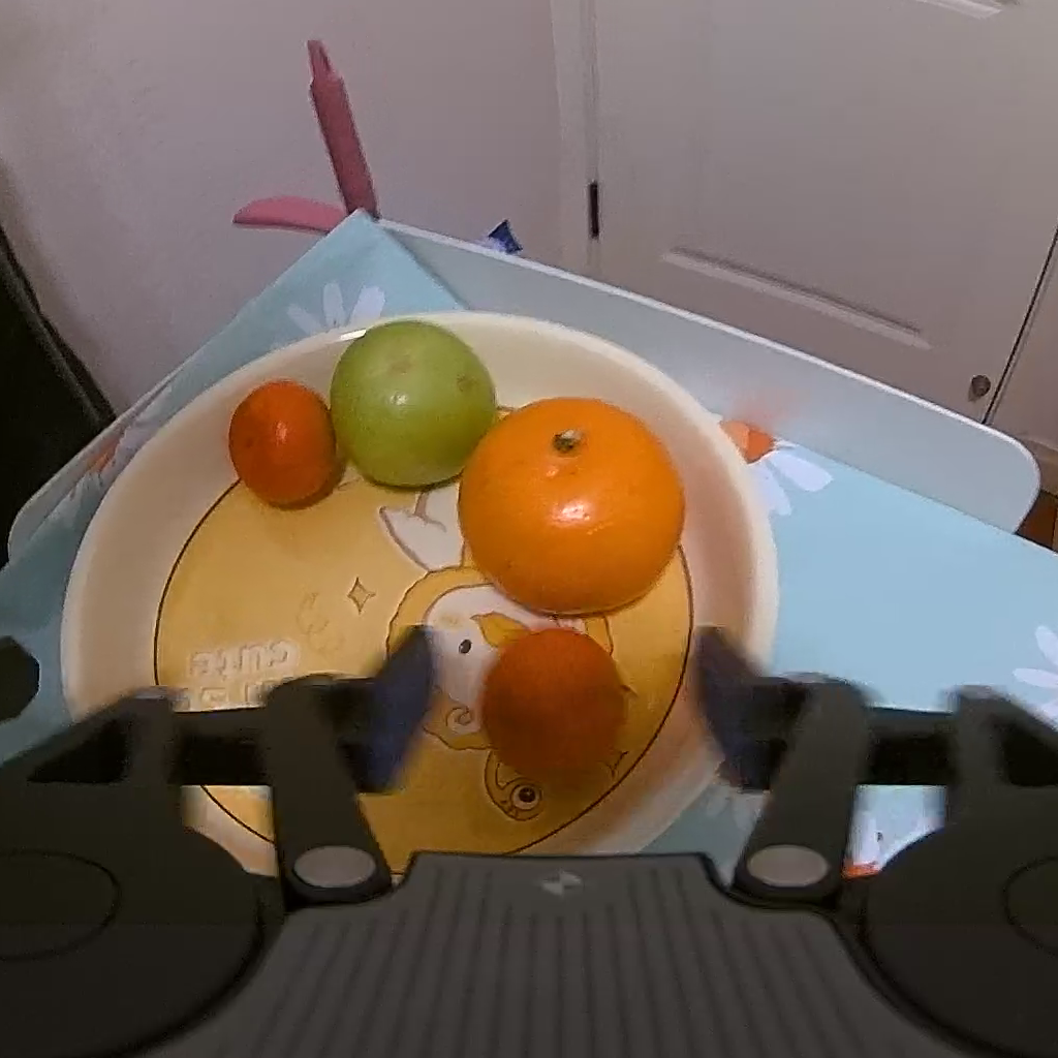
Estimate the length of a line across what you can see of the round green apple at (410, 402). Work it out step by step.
Actual size ≈ 5.2 cm
Opposite edges: (354, 468), (463, 341)
Apparent size = √((463 − 354)² + (468 − 341)²) = 167 px
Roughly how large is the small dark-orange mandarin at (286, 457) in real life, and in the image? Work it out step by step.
Actual size ≈ 4.2 cm
Opposite edges: (264, 383), (301, 508)
Apparent size = √((301 − 264)² + (508 − 383)²) = 130 px
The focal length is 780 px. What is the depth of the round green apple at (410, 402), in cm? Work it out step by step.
Distance from the camera = focal length × actual size / apparent size = 780 × 5.2 / 167 = 24.3 cm
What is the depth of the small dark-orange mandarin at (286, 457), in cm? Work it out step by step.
Distance from the camera = focal length × actual size / apparent size = 780 × 4.2 / 130 = 25.2 cm
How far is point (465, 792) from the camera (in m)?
0.184
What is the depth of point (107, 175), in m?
0.617
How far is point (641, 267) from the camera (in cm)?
139.7
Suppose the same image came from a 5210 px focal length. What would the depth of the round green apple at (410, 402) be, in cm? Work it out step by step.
Distance from the camera = focal length × actual size / apparent size = 5210 × 5.2 / 167 = 162.2 cm
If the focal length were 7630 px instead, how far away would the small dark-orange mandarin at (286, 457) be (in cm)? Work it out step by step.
Distance from the camera = focal length × actual size / apparent size = 7630 × 4.2 / 130 = 246.5 cm
